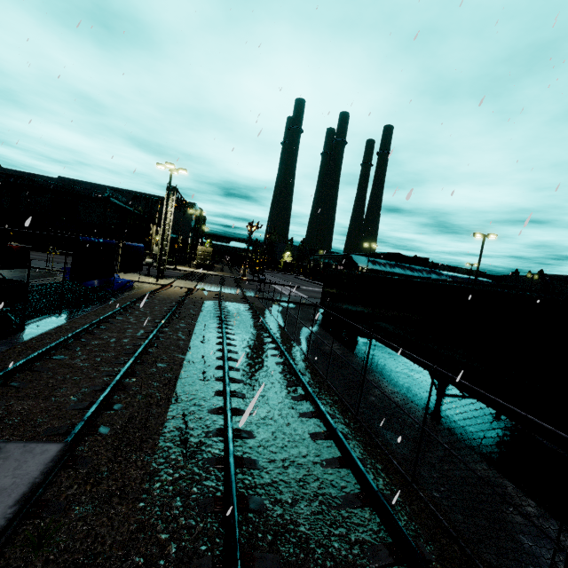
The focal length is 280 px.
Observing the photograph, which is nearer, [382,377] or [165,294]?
[382,377]

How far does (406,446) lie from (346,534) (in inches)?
145

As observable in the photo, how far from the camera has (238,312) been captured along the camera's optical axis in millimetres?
16859

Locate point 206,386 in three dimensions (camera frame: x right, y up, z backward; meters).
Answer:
(-1.92, -2.53, -7.00)

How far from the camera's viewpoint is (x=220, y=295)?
72.7 feet

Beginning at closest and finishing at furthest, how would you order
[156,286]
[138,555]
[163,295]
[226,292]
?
1. [138,555]
2. [163,295]
3. [156,286]
4. [226,292]

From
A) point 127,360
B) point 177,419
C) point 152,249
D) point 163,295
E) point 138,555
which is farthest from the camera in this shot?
point 152,249

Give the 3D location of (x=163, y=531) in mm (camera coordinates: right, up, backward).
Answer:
(-1420, -2919, -3354)

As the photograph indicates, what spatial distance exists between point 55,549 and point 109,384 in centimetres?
356

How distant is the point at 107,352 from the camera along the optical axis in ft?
26.3

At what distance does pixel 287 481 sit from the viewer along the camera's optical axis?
4.34 metres

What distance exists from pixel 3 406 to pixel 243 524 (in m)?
4.74

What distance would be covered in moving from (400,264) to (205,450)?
2702 inches

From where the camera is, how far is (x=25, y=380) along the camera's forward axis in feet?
19.4

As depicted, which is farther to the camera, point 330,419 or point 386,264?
point 386,264

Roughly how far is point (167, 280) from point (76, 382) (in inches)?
857

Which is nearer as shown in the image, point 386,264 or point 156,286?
point 156,286

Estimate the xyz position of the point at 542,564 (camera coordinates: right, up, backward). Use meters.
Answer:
(3.65, -3.95, -4.01)

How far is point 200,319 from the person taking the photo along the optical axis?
552 inches

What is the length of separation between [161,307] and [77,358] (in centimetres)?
772

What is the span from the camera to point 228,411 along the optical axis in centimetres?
560

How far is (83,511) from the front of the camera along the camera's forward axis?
3379 mm

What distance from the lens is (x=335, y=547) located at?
342 centimetres
